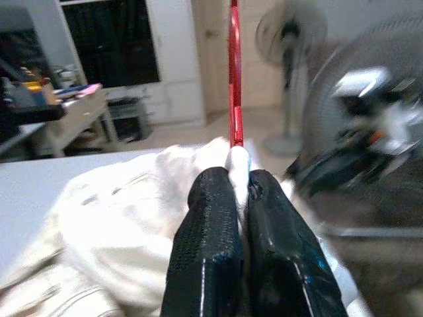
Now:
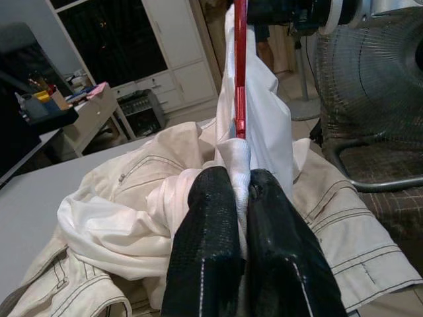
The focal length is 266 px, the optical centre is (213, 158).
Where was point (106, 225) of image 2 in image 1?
[105, 238]
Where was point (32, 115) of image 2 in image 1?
[18, 104]
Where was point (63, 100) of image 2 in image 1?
[52, 93]
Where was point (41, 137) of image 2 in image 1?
[22, 126]
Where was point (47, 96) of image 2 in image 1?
[37, 87]
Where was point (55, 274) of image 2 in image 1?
[45, 279]
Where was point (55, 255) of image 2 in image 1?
[44, 260]
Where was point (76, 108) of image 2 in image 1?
[64, 105]
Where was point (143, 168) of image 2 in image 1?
[140, 185]
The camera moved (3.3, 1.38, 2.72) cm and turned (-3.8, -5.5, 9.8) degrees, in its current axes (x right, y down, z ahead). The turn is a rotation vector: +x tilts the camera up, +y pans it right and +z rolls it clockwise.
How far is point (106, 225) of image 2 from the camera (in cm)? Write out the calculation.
Match in image 1: (105, 238)
Lens distortion: small
Without the rotation = (105, 238) rotated by (3.8, 5.5, -9.8) degrees = (148, 231)
Disparity in x = 148 − 106 = 42 px
Pixels from centre = 148 − 213 = -65 px
Depth = (focal length × move right − pixels from centre × move ahead) / disparity = (266 × 3.3 − (-65) × 2.72) / 42 = (877.8 − (-176.8)) / 42 = 1054.6 / 42 = 25.1 cm
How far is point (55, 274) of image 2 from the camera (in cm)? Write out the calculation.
Match in image 1: (45, 279)
Lens distortion: small
Without the rotation = (45, 279) rotated by (3.8, 5.5, -9.8) degrees = (102, 275)
Disparity in x = 102 − 55 = 47 px
Pixels from centre = 102 − 213 = -111 px
Depth = (focal length × move right − pixels from centre × move ahead) / disparity = (266 × 3.3 − (-111) × 2.72) / 47 = (877.8 − (-301.92)) / 47 = 1179.72 / 47 = 25.1 cm
